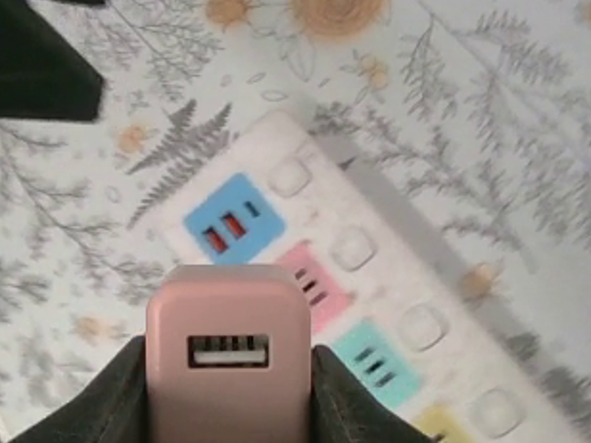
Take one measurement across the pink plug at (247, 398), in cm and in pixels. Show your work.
True span ≈ 2.5 cm
Opposite edges: (148, 398), (309, 398)
Span in the image = 309 − 148 = 161 px
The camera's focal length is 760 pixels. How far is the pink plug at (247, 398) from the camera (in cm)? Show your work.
Depth = focal length × true span ÷ span in the image = 760 × 2.5 ÷ 161 = 11.8 cm
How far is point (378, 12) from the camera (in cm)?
35.9
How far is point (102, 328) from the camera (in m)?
0.36
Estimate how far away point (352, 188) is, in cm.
31.2
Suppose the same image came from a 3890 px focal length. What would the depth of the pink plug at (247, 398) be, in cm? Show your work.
Depth = focal length × true span ÷ span in the image = 3890 × 2.5 ÷ 161 = 60.4 cm
